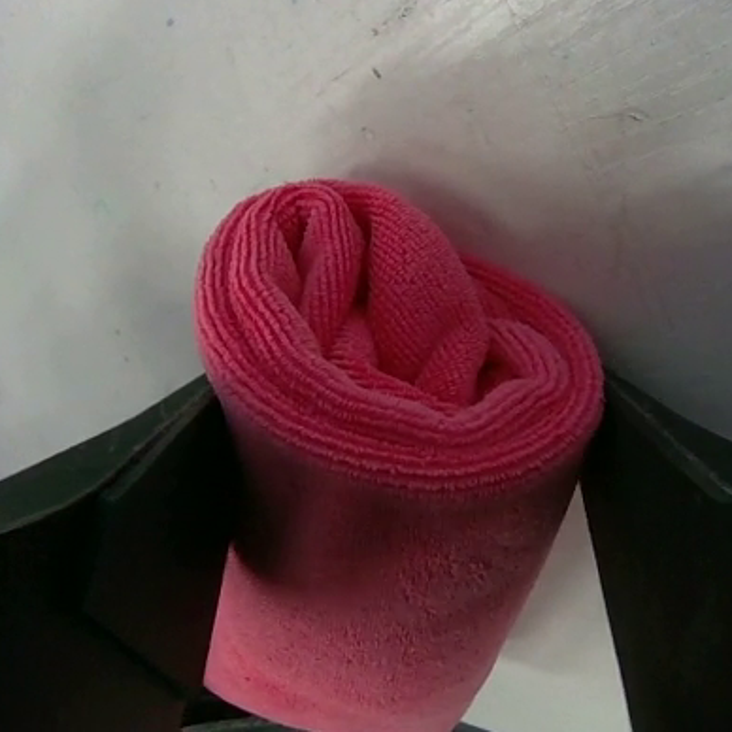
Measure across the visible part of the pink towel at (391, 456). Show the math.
Real size: about 5.2 cm
Edges: (242, 456), (580, 456)
Size in pixels = 580 - 242 = 338 px
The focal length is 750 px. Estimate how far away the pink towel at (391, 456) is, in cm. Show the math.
Depth = focal length * real size / size in pixels = 750 * 5.2 / 338 = 11.5 cm
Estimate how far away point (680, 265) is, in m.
0.124
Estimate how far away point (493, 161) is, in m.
0.138
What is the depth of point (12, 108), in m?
0.261
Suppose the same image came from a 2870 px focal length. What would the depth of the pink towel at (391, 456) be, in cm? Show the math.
Depth = focal length * real size / size in pixels = 2870 * 5.2 / 338 = 44.2 cm
